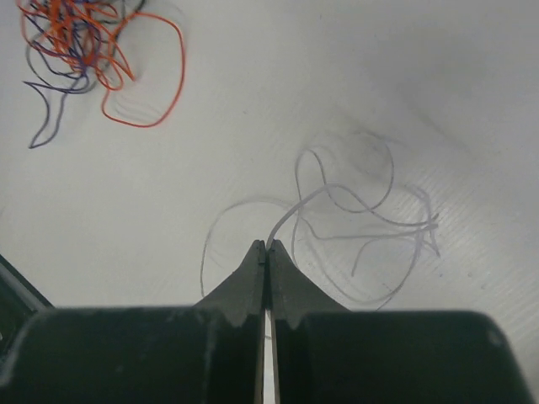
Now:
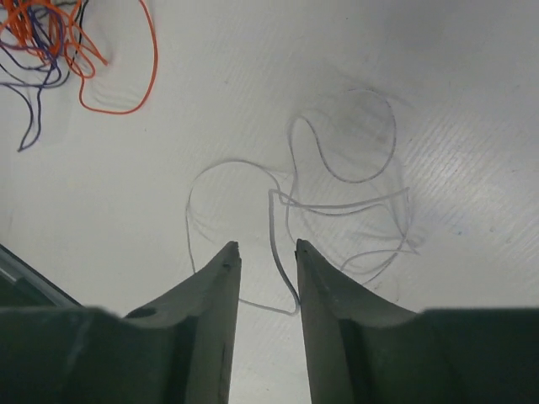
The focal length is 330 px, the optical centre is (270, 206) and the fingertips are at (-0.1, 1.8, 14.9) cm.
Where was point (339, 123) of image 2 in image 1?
[343, 160]
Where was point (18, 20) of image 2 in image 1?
[60, 30]
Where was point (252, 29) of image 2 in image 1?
[275, 70]
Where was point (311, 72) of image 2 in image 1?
[322, 113]
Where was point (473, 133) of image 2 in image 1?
[460, 186]
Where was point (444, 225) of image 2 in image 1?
[428, 266]
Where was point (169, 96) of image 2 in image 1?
[188, 117]
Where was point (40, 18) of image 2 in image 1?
[79, 31]
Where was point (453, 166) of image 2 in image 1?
[440, 214]
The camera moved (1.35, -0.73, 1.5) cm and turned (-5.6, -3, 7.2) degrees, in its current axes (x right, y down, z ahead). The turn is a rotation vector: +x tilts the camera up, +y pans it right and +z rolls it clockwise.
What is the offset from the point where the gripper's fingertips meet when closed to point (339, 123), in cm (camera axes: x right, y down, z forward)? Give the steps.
In image 1: (343, 160)
Lens distortion: small
Corrected for the turn = (343, 160) rotated by (5.6, 3, -7.2) degrees = (354, 116)
Disparity in x = 354 - 339 = 15 px
Pixels from centre = 354 - 270 = 84 px
Depth = (focal length · move right - pixels from centre · move ahead) / disparity = (330 · 1.35 - 84 · 1.5) / 15 = (445.5 - 126) / 15 = 319.5 / 15 = 21.3 cm
Right of the camera = (x - centre x) · depth / focal length = (339 - 270) · 21.3 / 330 = 4.5 cm
Down from the camera = (y - centre y) · depth / focal length = (123 - 206) · 21.3 / 330 = -5.4 cm
From the fingertips = (right, down, depth) - fingertips = (4.5, -5.4, 21.3) - (-0.1, 1.8, 14.9) = (4.6, -7.2, 6.4) cm
Between the fingers? no
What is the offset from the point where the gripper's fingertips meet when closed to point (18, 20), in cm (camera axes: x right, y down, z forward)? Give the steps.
In image 1: (60, 30)
Lens distortion: small
Corrected for the turn = (60, 30) rotated by (5.6, 3, -7.2) degrees = (50, 21)
Disparity in x = 50 - 18 = 32 px
Pixels from centre = 50 - 270 = -220 px
Depth = (focal length · move right - pixels from centre · move ahead) / disparity = (330 · 1.35 - (-220) · 1.5) / 32 = (445.5 - (-330)) / 32 = 775.5 / 32 = 24.2 cm
Right of the camera ≈ -18.7 cm
Down from the camera ≈ -13.8 cm
From the fingertips = (right, down, depth) - fingertips = (-18.7, -13.8, 24.2) - (-0.1, 1.8, 14.9) = (-18.6, -15.6, 9.3) cm
Between the fingers? no
